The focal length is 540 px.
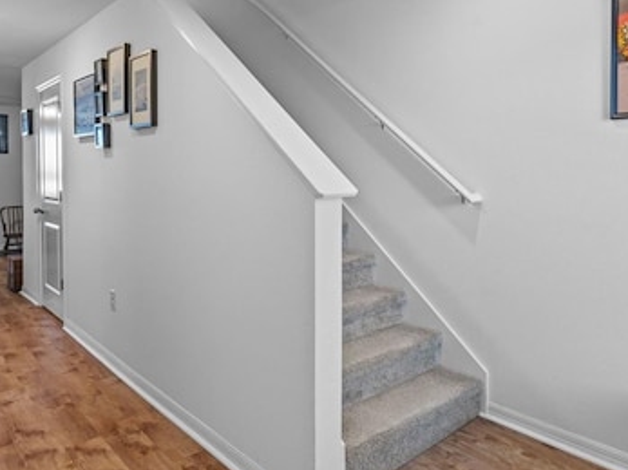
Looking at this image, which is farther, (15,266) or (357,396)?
(15,266)

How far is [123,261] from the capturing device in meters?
3.37

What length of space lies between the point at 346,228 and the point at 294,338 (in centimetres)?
141

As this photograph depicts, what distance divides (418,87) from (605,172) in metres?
1.06

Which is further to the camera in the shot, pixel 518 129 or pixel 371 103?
pixel 371 103

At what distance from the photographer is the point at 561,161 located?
2141mm

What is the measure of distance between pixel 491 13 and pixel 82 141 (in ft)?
9.42

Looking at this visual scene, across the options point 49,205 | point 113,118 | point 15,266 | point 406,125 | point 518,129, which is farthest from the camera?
point 15,266

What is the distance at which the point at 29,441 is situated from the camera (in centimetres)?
275

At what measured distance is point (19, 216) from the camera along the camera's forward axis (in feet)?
29.5

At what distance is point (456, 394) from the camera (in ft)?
8.18

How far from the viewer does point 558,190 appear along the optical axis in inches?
85.4

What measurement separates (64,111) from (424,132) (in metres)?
2.87

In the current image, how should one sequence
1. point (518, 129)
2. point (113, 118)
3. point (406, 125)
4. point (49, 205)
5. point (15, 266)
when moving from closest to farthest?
point (518, 129)
point (406, 125)
point (113, 118)
point (49, 205)
point (15, 266)

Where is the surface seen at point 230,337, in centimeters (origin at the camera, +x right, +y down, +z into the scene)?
(-33, 41, 238)

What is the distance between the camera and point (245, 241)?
2244 millimetres

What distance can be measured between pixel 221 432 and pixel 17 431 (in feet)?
3.50

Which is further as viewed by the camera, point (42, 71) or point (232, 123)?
point (42, 71)

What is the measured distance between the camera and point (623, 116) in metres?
1.91

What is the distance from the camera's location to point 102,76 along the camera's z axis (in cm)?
345

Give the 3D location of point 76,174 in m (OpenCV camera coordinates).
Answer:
(-1.63, -0.45, 4.03)

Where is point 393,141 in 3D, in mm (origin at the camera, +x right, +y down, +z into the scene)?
(439, -510, 2875)

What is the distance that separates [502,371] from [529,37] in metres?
1.53
